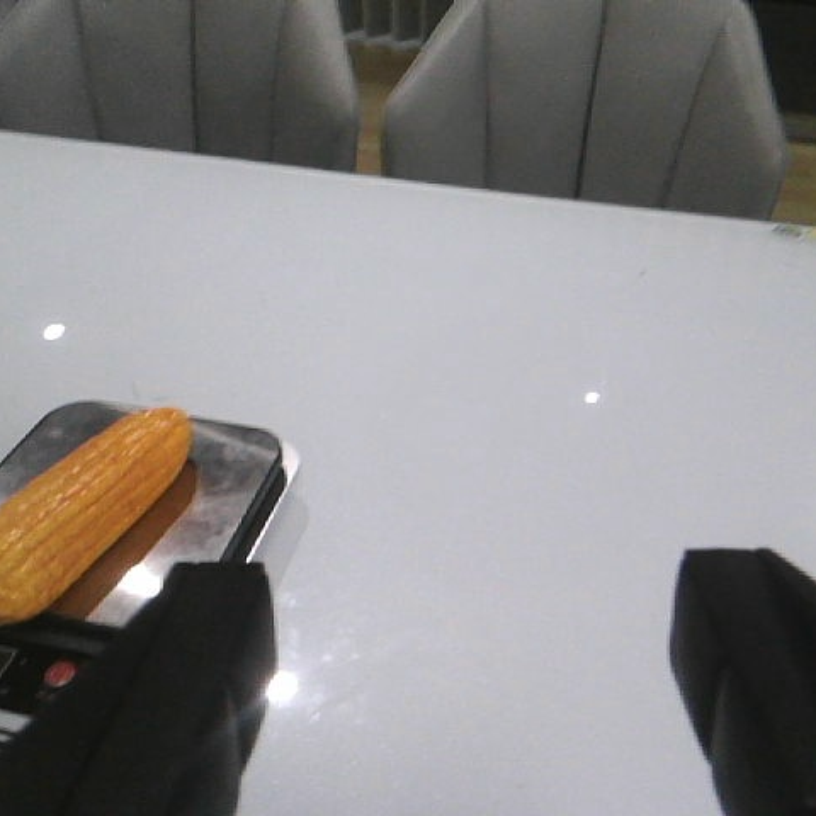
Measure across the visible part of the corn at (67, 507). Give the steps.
True size ≈ 4.4 cm
Opposite edges: (38, 476), (106, 550)
Size in the image = sqrt((106 - 38)^2 + (550 - 476)^2) = 100 px
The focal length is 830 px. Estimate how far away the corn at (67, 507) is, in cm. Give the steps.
Distance = focal length * true size / size in the image = 830 * 4.4 / 100 = 36.5 cm
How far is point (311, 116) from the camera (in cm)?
104.8
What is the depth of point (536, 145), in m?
1.096
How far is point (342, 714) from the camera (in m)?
0.373
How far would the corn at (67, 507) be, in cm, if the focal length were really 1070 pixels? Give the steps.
Distance = focal length * true size / size in the image = 1070 * 4.4 / 100 = 47.1 cm
